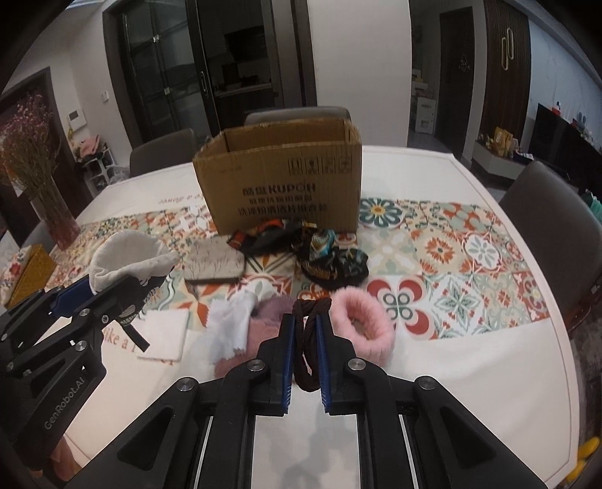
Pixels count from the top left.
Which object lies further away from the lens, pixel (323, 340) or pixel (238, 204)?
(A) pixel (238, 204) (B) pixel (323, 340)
A

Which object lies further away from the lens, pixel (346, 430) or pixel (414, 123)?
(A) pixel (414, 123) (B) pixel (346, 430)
A

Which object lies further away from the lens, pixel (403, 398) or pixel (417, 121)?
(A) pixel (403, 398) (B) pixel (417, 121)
B

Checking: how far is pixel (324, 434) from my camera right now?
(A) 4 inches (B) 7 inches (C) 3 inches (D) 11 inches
B

